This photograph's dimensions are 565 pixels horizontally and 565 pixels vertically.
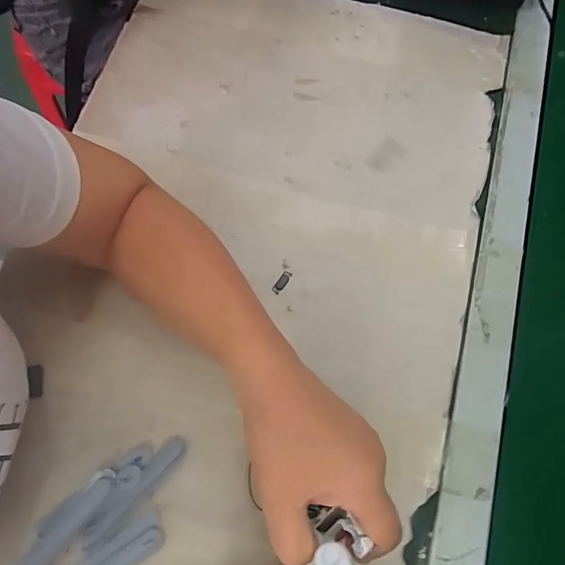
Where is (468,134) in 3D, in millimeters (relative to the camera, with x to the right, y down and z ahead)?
(185, -148, 421)

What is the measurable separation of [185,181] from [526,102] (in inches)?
14.16

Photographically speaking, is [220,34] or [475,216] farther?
[220,34]

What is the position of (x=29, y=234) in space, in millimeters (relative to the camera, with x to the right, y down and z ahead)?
(-155, -30, 259)

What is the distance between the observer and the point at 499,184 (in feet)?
1.360

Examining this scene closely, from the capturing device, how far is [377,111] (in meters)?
0.437

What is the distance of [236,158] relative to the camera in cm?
41.1

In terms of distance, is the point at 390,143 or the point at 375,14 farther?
the point at 375,14

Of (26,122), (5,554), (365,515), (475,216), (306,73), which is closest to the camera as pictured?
(365,515)

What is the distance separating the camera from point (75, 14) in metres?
0.590

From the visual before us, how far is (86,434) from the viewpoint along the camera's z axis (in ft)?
1.094

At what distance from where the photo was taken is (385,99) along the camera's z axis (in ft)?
1.453

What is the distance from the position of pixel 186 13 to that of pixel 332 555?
1.678 ft

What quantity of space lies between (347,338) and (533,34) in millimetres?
394

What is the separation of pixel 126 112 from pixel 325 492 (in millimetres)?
384

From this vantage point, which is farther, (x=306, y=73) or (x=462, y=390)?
(x=306, y=73)

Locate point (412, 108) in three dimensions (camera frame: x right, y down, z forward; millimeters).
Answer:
(135, -180, 438)

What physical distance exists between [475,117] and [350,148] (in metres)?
0.132

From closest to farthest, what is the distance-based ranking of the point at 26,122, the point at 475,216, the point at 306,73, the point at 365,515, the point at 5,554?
the point at 365,515
the point at 26,122
the point at 5,554
the point at 475,216
the point at 306,73

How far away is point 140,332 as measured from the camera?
1.193ft

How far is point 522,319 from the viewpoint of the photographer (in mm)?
752

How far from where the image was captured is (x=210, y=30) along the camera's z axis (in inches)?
17.80

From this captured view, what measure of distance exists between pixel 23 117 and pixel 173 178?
0.158 meters
